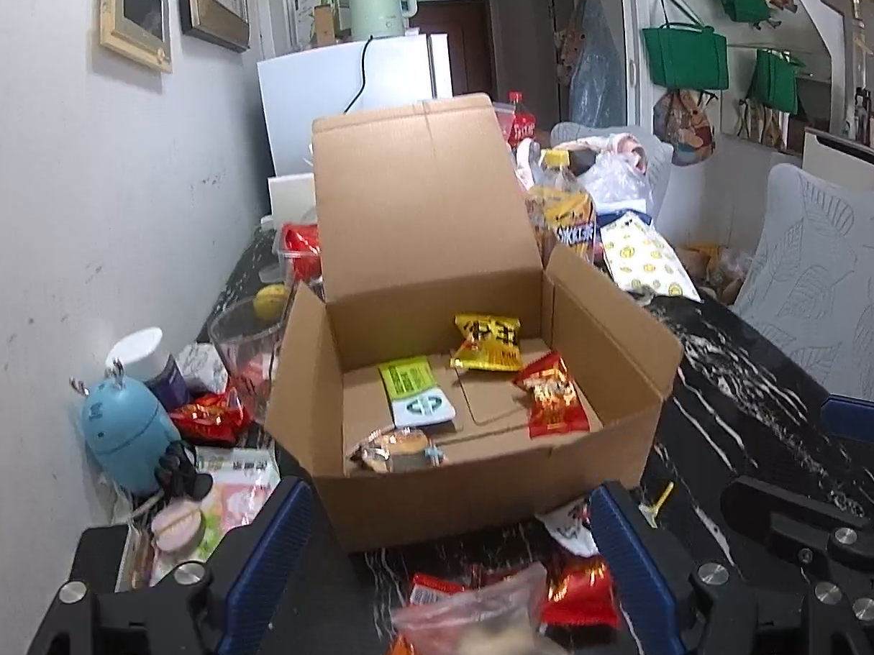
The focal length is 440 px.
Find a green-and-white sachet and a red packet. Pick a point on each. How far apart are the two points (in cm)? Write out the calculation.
Green-and-white sachet: pixel (414, 392), depth ≈ 41.1 cm
Red packet: pixel (554, 397), depth ≈ 38.2 cm
Gap across the image ≈ 12.5 cm
Depth gap = 41.1 - 38.2 = 2.9 cm
Total distance = √(gap across the image² + depth gap²) = √(12.5² + 2.9²) = 12.8 cm
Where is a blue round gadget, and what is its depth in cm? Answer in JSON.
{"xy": [125, 426], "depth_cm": 29.6}
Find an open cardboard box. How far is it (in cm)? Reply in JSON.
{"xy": [470, 492], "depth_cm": 26.9}
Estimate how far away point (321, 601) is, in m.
0.263
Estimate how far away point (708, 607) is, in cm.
6.4
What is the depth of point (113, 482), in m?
0.327
